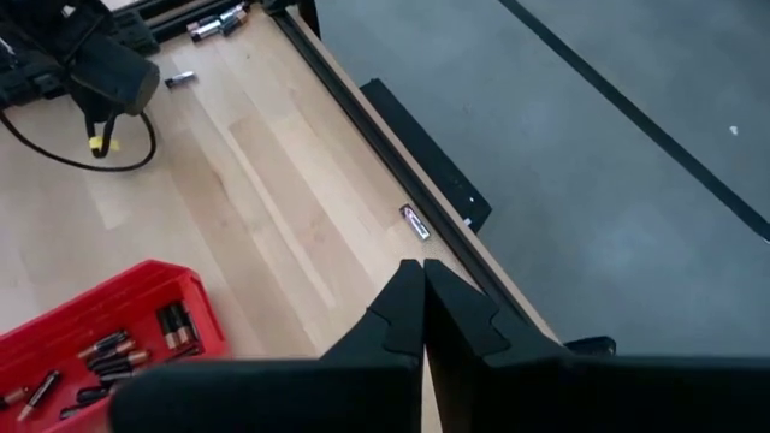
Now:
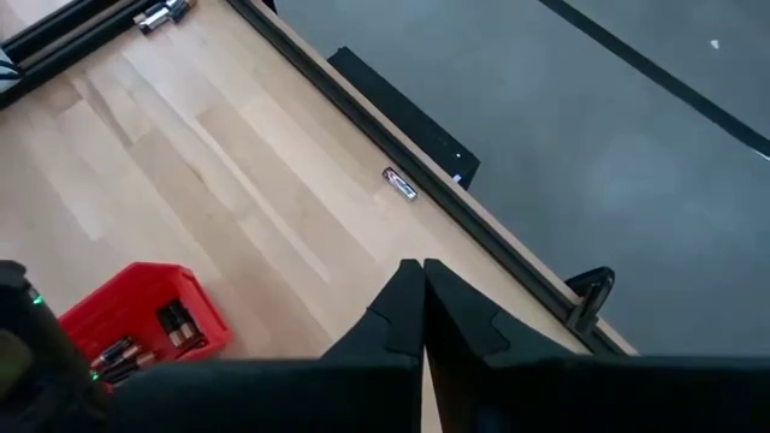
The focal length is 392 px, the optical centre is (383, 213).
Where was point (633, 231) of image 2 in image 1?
[633, 300]
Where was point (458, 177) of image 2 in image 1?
[469, 220]
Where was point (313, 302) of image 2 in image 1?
[312, 325]
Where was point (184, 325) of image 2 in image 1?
[182, 328]
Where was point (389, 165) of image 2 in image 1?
[407, 202]
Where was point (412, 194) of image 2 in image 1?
[425, 234]
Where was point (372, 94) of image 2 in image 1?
[396, 127]
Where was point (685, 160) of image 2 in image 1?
[693, 237]
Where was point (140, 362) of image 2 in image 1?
[131, 358]
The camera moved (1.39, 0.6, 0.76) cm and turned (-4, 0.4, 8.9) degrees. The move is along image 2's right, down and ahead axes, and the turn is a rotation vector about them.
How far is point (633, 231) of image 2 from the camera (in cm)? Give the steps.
Match in image 1: (633, 300)
Lens distortion: small
Without the rotation = (633, 300) rotated by (4, -0.4, -8.9) degrees = (635, 233)
Disparity in x = 635 − 633 = 2 px, too small to triangulate
Depth by eye ≈ 134.4 cm
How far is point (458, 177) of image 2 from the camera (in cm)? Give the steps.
Match in image 1: (469, 220)
Lens distortion: small
Without the rotation = (469, 220) rotated by (4, -0.4, -8.9) degrees = (464, 180)
Disparity in x = 464 − 458 = 6 px, too small to triangulate
Depth by eye ≈ 86.0 cm
